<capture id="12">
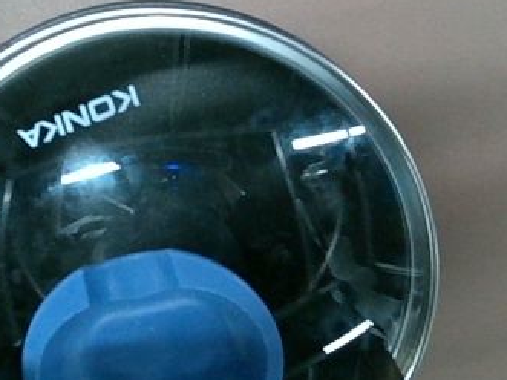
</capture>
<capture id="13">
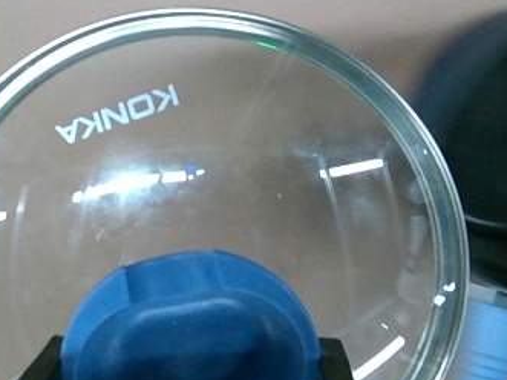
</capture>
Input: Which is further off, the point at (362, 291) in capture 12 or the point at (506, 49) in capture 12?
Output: The point at (506, 49) in capture 12, by depth.
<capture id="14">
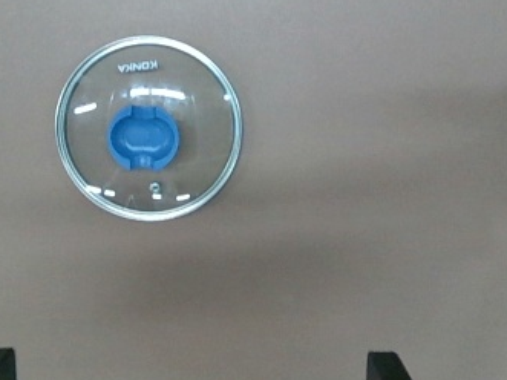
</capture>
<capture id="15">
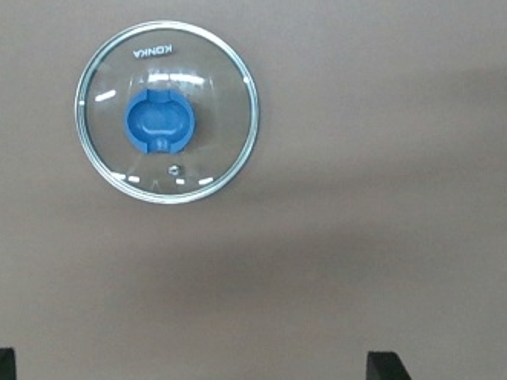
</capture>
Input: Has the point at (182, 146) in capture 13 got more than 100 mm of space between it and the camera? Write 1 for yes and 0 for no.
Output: 1
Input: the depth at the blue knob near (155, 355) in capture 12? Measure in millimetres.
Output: About 136 mm.
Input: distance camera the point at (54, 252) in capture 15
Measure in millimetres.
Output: Somewhere near 589 mm.
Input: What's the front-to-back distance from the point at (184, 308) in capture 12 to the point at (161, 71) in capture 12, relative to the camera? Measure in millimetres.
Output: Approximately 32 mm.
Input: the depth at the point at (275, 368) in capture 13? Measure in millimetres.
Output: The point at (275, 368) in capture 13 sits about 143 mm away.
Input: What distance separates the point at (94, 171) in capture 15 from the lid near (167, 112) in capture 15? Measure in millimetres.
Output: roughly 114 mm
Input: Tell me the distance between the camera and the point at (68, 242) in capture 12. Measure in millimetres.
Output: 180 mm, roughly.
